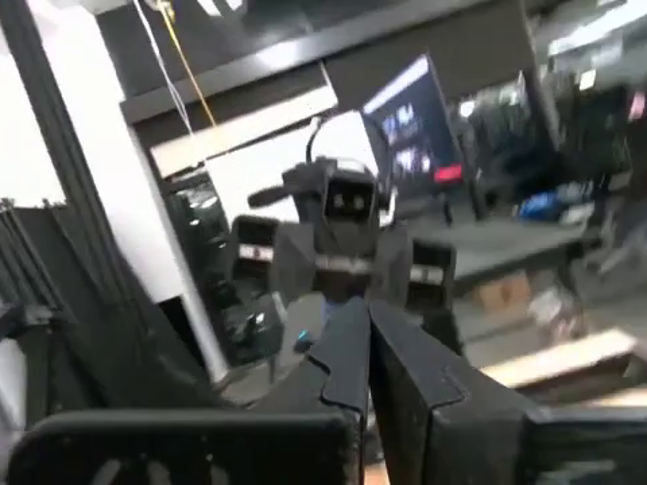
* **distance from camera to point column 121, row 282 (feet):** 2.2
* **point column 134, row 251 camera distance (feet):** 11.7
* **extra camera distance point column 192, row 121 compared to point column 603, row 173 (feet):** 3.5
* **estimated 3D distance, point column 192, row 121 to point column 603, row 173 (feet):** 9.8
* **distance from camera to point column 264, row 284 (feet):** 1.2
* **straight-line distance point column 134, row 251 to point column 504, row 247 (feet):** 10.2
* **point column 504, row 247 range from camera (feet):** 4.0
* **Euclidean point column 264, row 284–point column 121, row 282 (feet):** 1.3
